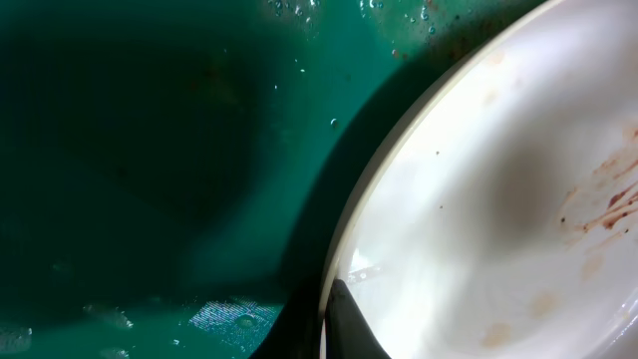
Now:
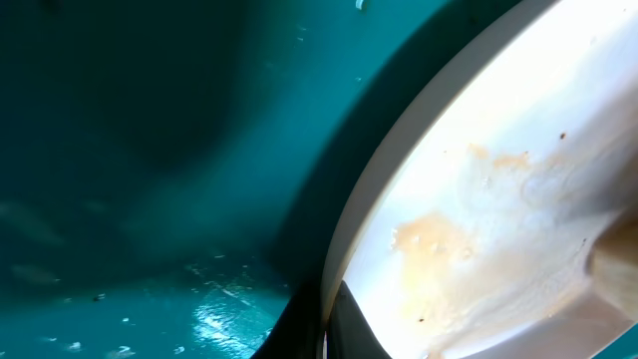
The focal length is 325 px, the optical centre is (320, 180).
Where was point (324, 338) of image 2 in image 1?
on the gripper
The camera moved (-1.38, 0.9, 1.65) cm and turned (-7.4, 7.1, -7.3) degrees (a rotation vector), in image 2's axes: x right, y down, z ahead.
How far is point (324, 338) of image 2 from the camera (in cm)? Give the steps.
Match in image 1: it moves with the camera, so can't triangulate
Estimated depth ~ 7.7 cm
